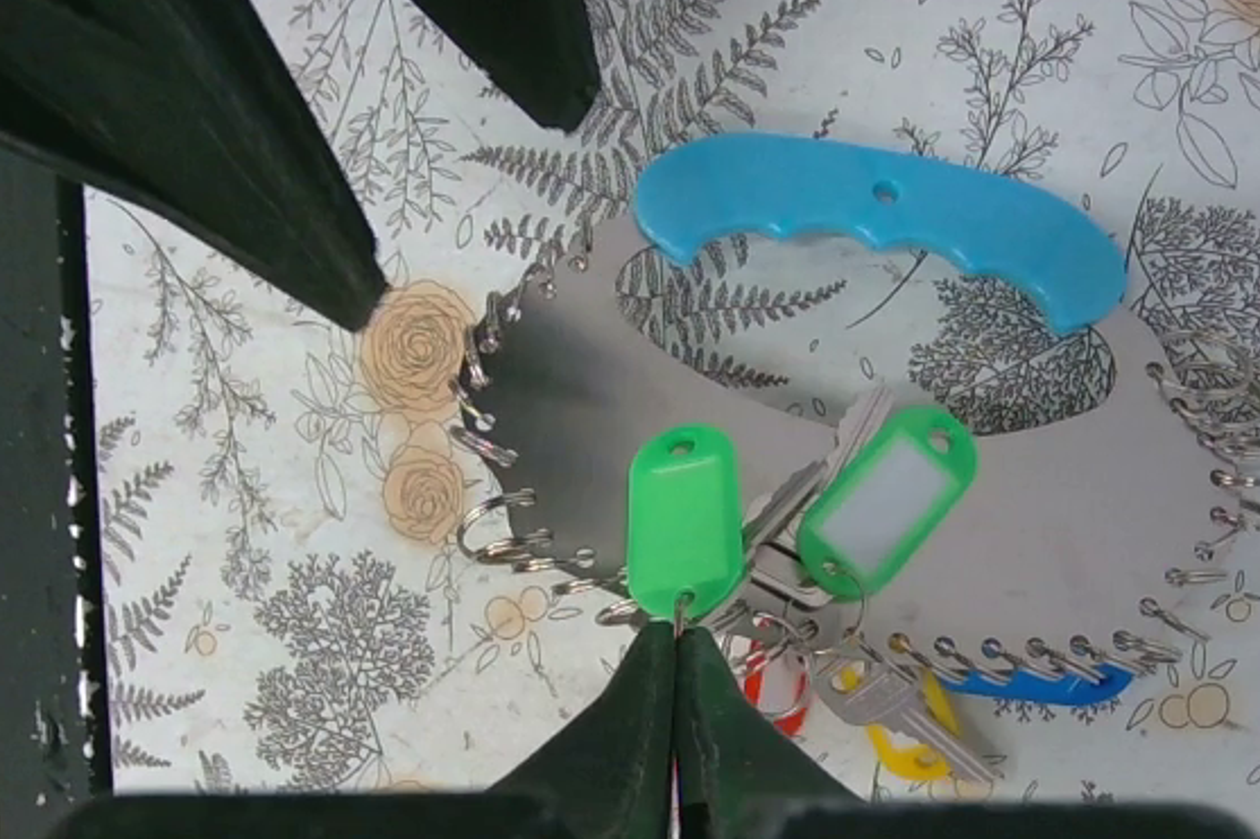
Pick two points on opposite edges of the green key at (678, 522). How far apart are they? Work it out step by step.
Real size ≈ 2.1 cm
Edge pixels: (630, 522), (740, 522)
Apparent size = 740 - 630 = 110 px
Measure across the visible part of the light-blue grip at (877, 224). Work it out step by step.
Real size ≈ 11.4 cm
Edge pixels: (637, 180), (1122, 269)
Apparent size = √((1122 - 637)² + (269 - 180)²) = 493 px
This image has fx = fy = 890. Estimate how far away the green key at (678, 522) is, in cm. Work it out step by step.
Depth = focal length × real size / apparent size = 890 × 2.1 / 110 = 17.0 cm
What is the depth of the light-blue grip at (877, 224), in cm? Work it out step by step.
Depth = focal length × real size / apparent size = 890 × 11.4 / 493 = 20.6 cm
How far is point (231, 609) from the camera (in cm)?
27.4
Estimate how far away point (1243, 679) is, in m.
0.215
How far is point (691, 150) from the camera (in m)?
0.205
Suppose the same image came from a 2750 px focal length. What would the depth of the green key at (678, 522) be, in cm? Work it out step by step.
Depth = focal length × real size / apparent size = 2750 × 2.1 / 110 = 52.5 cm
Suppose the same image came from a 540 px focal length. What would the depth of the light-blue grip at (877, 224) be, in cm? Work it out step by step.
Depth = focal length × real size / apparent size = 540 × 11.4 / 493 = 12.5 cm
